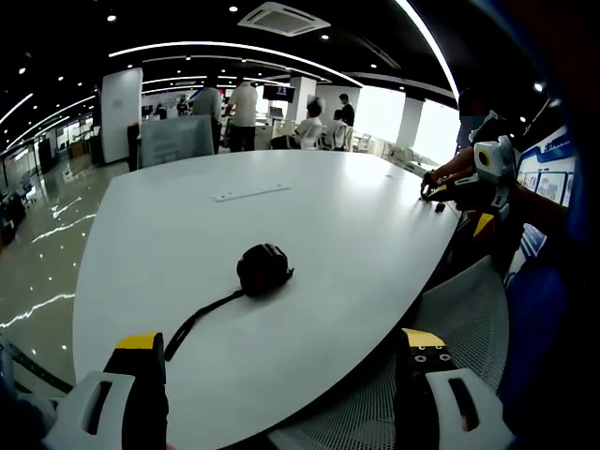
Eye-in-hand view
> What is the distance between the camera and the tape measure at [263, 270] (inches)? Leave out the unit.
12.2
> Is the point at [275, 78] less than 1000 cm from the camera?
yes
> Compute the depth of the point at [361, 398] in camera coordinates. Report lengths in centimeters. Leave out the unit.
20.0
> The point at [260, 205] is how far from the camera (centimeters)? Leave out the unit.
59.4
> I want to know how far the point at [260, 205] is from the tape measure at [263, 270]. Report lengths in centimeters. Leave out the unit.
32.3
